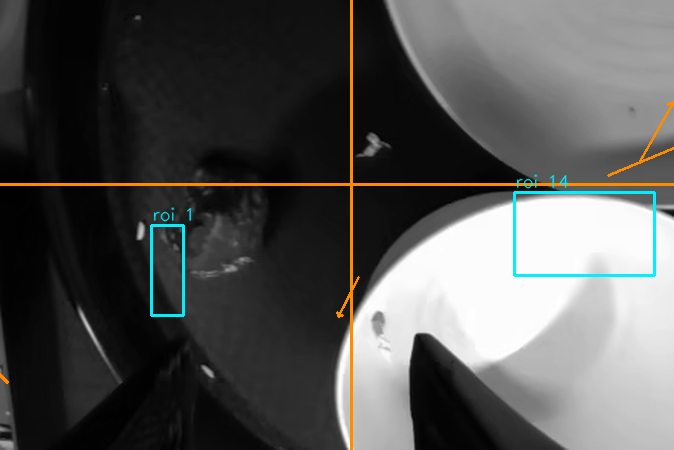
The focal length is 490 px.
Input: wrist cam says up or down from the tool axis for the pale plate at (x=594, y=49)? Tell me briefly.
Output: Go up to aim at the pale plate at (x=594, y=49).
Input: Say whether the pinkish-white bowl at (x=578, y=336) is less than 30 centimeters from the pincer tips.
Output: Yes
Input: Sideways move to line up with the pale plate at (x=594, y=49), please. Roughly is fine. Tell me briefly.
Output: About 10 centimeters right, I think.
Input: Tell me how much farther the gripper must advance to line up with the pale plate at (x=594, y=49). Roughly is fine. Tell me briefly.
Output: Roughly 9 centimeters ahead of the tips.
